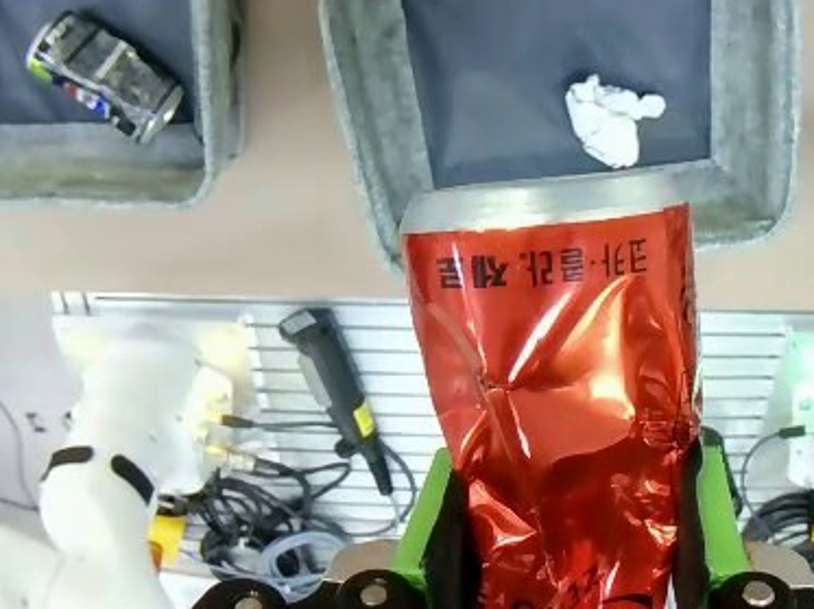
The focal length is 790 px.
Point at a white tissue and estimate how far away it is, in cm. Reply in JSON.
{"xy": [603, 112], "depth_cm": 53.1}
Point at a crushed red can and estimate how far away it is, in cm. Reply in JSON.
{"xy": [555, 321], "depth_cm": 12.9}
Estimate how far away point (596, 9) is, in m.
0.51
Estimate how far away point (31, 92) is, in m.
0.47
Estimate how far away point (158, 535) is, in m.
0.80
